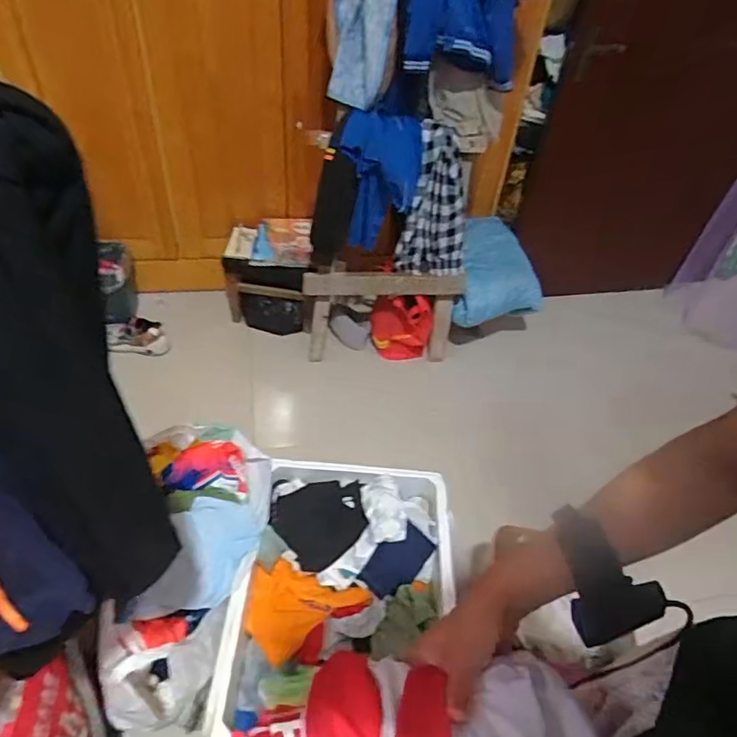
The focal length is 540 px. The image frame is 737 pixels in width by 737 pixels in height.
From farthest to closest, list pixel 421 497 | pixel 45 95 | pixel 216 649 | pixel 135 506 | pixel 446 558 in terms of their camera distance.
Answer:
1. pixel 45 95
2. pixel 421 497
3. pixel 446 558
4. pixel 216 649
5. pixel 135 506

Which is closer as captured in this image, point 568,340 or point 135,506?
point 135,506

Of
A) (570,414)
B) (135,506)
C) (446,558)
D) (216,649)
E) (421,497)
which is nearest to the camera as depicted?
(135,506)

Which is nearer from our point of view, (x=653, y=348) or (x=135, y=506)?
(x=135, y=506)

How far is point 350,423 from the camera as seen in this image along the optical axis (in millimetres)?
1991

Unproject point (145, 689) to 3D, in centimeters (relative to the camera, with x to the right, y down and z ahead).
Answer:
(-41.5, 59.7, 101.1)

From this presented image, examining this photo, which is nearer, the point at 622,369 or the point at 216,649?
the point at 216,649

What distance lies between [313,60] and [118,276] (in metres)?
0.958

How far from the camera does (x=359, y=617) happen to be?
1.103 metres

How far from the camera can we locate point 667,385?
2.212 m

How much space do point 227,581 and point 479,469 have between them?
1272 mm

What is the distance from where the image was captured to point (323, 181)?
1483mm

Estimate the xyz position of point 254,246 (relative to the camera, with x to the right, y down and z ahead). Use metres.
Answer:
(-0.386, -0.414, 1.842)

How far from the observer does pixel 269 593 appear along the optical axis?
1091 mm

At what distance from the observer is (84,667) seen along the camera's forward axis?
100.6 centimetres

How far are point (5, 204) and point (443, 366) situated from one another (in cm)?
172.2

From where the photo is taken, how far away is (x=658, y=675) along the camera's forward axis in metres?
0.471

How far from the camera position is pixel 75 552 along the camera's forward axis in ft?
1.835

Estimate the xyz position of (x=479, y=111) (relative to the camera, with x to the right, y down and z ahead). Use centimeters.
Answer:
(31.5, -72.8, 154.0)

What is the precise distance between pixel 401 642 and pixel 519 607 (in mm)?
741

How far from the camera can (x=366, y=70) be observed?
140.5 cm

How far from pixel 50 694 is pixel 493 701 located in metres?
0.816

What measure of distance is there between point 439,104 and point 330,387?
3.186 feet
